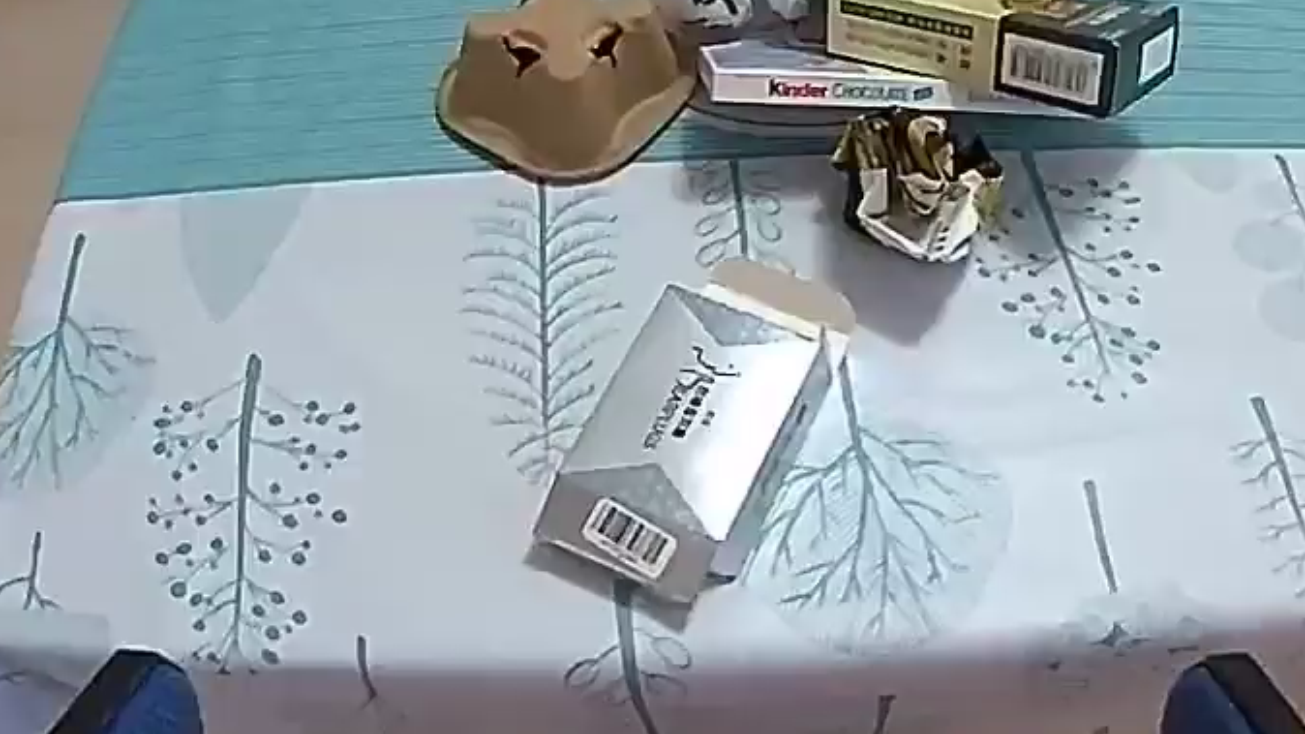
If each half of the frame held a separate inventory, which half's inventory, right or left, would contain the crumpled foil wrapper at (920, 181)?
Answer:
Right.
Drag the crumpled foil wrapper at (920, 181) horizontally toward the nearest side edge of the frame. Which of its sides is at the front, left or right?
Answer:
Right.
